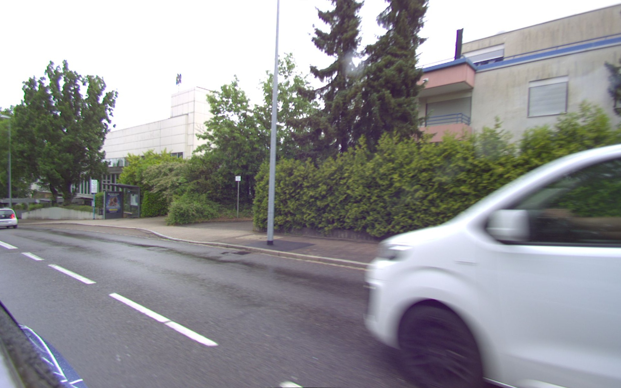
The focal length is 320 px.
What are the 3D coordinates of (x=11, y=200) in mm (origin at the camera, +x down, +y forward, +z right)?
(984, 41355, -37742)

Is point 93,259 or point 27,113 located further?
point 27,113

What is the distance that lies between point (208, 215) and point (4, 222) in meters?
15.2

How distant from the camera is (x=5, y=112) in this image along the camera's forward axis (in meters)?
47.0

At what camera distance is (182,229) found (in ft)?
54.8

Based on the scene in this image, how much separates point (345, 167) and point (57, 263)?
8.60 metres

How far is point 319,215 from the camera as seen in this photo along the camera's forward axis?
1186 cm

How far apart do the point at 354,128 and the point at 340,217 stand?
15.0 ft

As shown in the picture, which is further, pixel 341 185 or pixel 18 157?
pixel 18 157

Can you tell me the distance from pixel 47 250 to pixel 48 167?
25.0 meters

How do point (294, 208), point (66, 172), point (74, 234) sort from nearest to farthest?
1. point (294, 208)
2. point (74, 234)
3. point (66, 172)

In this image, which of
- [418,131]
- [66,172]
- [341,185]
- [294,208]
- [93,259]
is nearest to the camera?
[93,259]

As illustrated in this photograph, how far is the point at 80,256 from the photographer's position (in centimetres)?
926

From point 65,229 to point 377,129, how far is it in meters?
21.0

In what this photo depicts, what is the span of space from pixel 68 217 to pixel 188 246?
29922mm

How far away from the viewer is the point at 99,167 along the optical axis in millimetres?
34137

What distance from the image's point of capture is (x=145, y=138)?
45188mm

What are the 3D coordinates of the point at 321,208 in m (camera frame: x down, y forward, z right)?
(0.55, 11.72, 0.56)

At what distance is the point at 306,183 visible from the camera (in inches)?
478

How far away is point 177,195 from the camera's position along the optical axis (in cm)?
2059

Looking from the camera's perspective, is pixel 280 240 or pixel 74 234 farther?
pixel 74 234

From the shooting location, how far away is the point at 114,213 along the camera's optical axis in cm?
2793

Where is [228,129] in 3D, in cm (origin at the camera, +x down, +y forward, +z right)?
(-400, 2090, -501)
